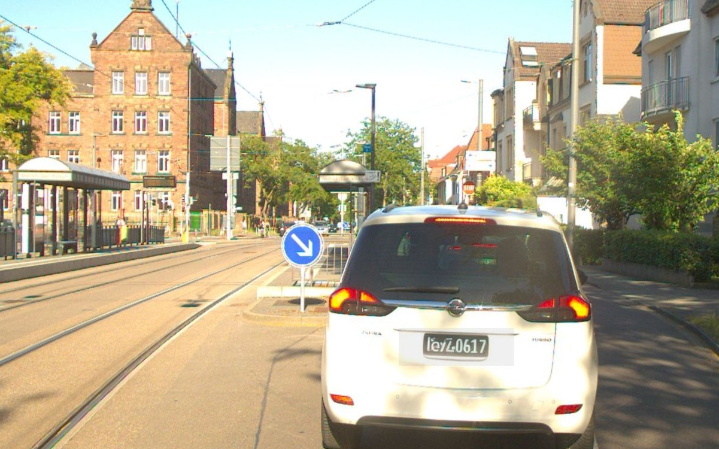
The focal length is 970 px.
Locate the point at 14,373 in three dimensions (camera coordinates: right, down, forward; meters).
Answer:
(-3.49, 1.43, 10.01)

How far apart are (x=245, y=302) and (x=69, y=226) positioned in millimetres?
20491

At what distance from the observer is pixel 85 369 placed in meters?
10.2

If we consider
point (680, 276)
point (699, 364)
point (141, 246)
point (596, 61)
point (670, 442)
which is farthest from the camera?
point (596, 61)

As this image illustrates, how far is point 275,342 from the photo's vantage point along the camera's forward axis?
1235cm

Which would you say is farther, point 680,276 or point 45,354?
point 680,276

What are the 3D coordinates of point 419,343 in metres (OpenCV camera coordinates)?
(0.37, 0.69, 5.87)

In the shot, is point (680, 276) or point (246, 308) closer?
point (246, 308)

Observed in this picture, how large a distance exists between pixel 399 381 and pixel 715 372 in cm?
603

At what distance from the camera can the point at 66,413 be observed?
7966mm

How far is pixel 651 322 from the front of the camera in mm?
15591

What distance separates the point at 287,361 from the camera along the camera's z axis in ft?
35.2

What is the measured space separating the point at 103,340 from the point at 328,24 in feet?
34.8

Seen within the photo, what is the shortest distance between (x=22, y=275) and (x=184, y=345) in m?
14.2

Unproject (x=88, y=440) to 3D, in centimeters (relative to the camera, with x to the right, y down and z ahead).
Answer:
(-192, 147, 701)

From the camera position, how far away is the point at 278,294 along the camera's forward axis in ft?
58.4

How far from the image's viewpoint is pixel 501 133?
239 feet

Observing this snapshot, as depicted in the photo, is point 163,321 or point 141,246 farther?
point 141,246

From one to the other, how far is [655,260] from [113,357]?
713 inches

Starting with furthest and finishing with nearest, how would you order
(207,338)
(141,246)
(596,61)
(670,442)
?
(596,61) > (141,246) > (207,338) > (670,442)

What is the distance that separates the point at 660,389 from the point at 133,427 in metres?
4.99

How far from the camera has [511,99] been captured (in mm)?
68275

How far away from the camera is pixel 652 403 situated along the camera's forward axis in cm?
856
